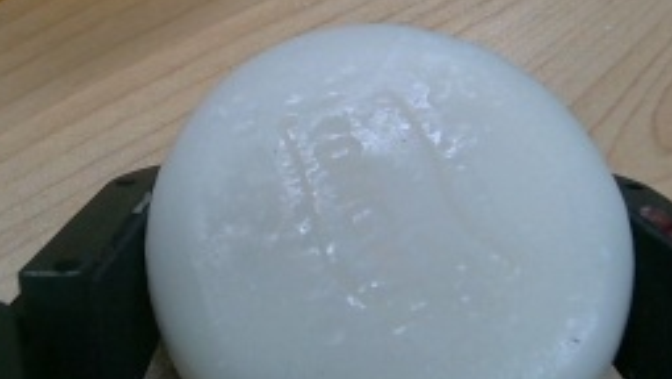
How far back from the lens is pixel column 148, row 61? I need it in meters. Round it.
roughly 0.13 metres
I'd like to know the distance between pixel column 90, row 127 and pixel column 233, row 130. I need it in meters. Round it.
roughly 0.06 metres
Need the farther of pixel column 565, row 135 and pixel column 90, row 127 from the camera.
pixel column 90, row 127
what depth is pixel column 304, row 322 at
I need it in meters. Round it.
roughly 0.07 metres
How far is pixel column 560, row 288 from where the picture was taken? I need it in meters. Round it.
roughly 0.07 metres
